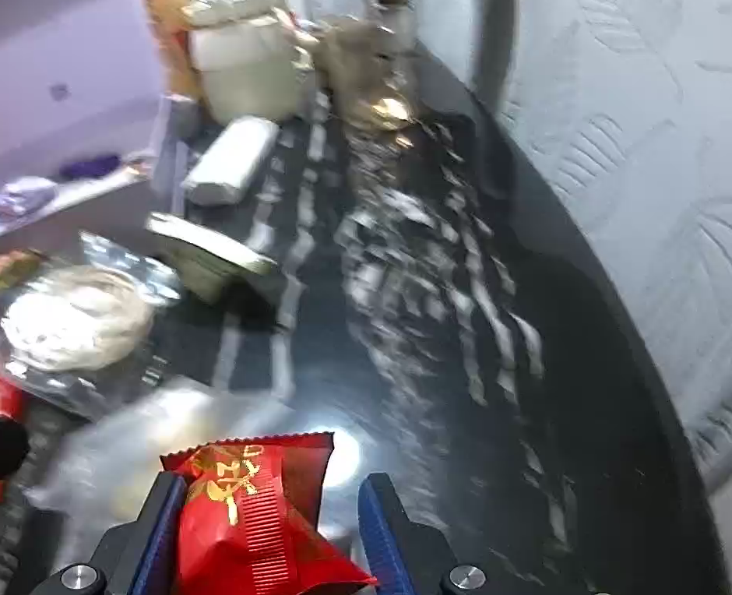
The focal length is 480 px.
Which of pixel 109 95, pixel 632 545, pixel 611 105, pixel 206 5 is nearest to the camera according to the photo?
pixel 632 545

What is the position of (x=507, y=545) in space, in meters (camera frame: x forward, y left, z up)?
(0.150, -0.054, -0.085)

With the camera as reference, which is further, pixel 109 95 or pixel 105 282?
pixel 109 95

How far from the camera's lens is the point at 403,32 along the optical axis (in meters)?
0.369

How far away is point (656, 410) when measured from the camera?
18.8 centimetres

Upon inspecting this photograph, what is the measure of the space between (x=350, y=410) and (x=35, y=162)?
1.481 ft

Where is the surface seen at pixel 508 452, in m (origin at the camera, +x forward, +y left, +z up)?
(0.180, -0.059, -0.060)

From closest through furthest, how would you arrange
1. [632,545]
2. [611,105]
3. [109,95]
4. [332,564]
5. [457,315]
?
[332,564] → [632,545] → [457,315] → [611,105] → [109,95]

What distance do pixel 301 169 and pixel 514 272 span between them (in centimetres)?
19.8

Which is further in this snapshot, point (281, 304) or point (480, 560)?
point (281, 304)

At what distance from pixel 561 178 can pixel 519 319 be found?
225 mm

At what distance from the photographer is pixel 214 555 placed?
0.085m

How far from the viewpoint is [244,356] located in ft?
0.747

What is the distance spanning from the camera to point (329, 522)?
0.530 ft

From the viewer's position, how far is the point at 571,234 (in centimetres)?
28.9

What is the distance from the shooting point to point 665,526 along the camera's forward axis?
0.147 meters

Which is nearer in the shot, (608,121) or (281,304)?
(281,304)

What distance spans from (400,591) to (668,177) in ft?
1.055

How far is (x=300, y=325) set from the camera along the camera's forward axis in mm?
241

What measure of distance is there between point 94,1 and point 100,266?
34.7cm

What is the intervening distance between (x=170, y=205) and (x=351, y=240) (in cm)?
13.4

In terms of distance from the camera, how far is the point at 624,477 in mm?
166

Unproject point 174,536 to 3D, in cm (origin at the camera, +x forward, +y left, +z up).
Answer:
(8.8, 4.0, -5.1)
